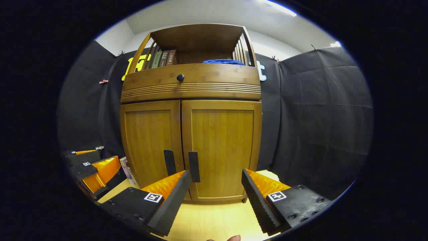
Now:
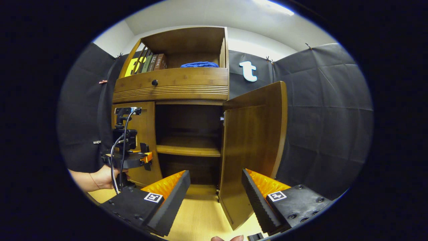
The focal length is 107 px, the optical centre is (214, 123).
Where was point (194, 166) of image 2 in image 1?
hidden
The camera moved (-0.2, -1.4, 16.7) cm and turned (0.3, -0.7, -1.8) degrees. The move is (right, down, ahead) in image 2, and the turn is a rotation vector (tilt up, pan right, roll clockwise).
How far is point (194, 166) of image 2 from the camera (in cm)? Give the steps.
Same point in image 1: hidden, so can't triangulate
Estimated depth ≈ 73.2 cm
